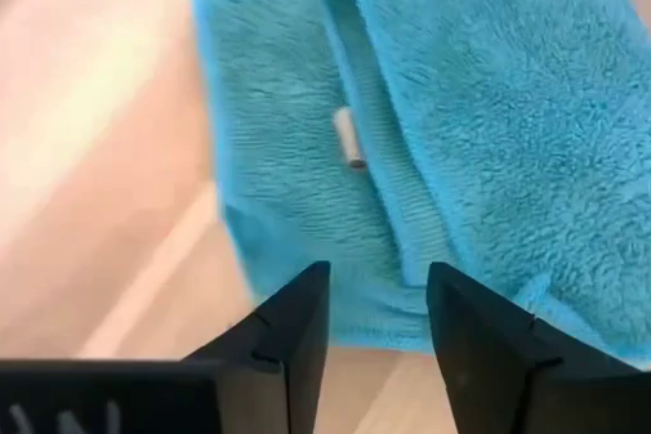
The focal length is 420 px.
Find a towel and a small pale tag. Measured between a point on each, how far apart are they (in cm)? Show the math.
Towel: pixel (468, 156), depth ~ 14.1 cm
Small pale tag: pixel (348, 138), depth ~ 14.3 cm
Gap in the image plane ~ 4.1 cm
Depth gap = 14.3 - 14.1 = 0.2 cm
Straight-line distance = sqrt(gap in the image plane**2 + depth gap**2) = sqrt(4.1**2 + 0.2**2) = 4.1 cm
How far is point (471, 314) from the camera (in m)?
0.077
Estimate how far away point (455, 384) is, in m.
0.086
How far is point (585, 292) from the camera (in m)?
0.132
